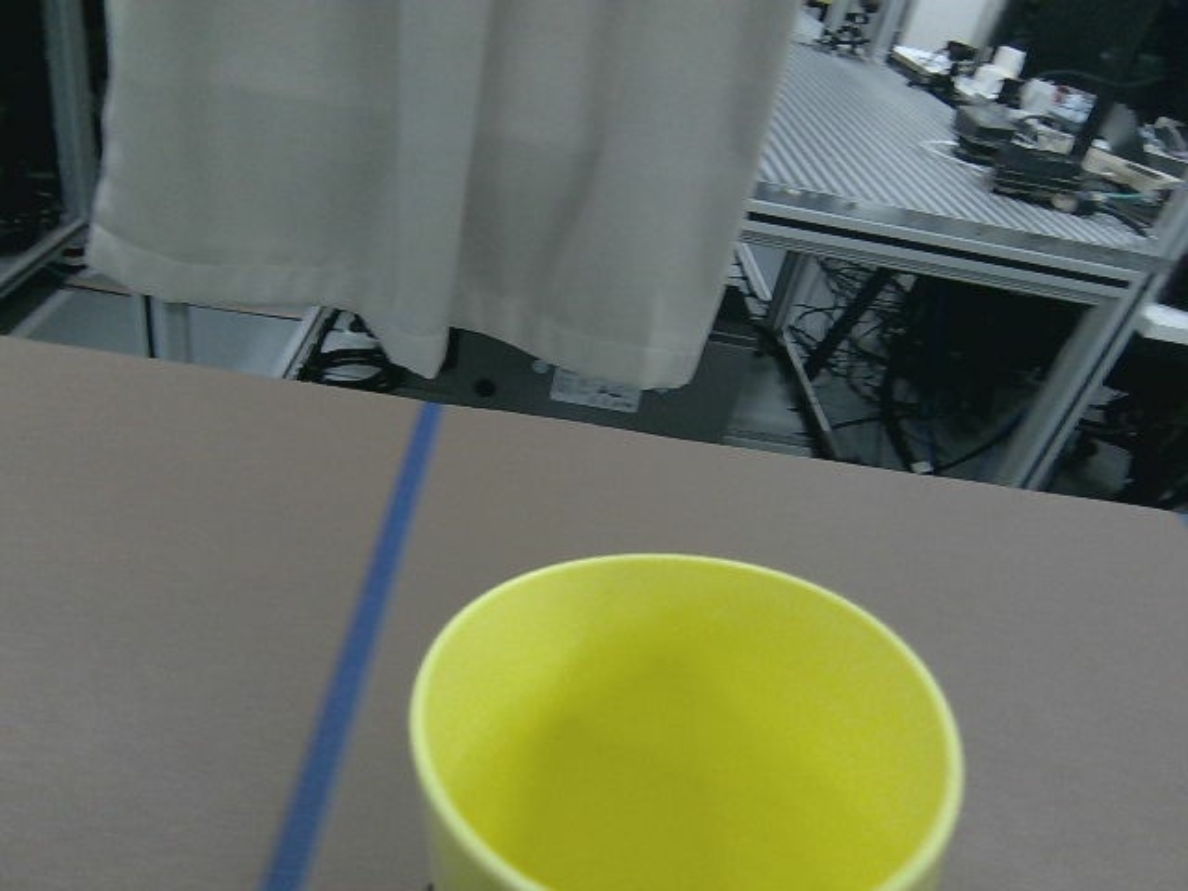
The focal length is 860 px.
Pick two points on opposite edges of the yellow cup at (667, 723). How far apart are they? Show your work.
Real size ~ 7.3 cm
Opposite edges: (413, 723), (953, 723)
Size in the image = 953 - 413 = 540 px
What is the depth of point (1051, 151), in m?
1.153
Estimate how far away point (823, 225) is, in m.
0.973
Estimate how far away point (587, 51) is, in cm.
87.3
